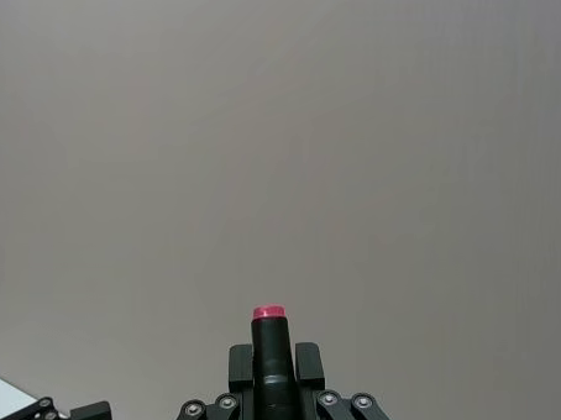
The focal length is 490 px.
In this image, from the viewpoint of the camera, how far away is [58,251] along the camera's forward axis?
52.8 cm

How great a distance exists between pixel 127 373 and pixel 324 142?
1.007 ft

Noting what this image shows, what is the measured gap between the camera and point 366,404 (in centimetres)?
12.7

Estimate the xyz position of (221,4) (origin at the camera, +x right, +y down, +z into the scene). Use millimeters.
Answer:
(-43, -151, 355)

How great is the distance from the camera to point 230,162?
36.8 cm

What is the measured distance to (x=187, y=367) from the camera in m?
0.418

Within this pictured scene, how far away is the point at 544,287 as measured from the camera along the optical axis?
25.7 centimetres

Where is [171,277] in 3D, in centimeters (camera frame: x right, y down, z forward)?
(-9.5, 5.9, 42.0)

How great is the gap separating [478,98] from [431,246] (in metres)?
0.086

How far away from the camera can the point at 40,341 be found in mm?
564

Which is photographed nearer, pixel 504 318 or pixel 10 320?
pixel 504 318

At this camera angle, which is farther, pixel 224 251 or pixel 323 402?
pixel 224 251

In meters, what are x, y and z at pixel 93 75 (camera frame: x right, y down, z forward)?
(-0.179, -0.128, 0.458)

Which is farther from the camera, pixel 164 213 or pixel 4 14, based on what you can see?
pixel 4 14

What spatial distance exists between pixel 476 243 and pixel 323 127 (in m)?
0.118

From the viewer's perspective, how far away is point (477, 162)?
0.880ft

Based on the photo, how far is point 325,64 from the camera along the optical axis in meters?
0.312

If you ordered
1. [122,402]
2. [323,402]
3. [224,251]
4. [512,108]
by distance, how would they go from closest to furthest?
[323,402]
[512,108]
[224,251]
[122,402]

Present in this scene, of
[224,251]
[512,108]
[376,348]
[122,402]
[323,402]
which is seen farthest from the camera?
[122,402]

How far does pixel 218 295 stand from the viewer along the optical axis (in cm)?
39.0

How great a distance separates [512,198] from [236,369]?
18.7 cm

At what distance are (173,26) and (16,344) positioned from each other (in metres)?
0.458

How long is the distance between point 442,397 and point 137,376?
28.9cm
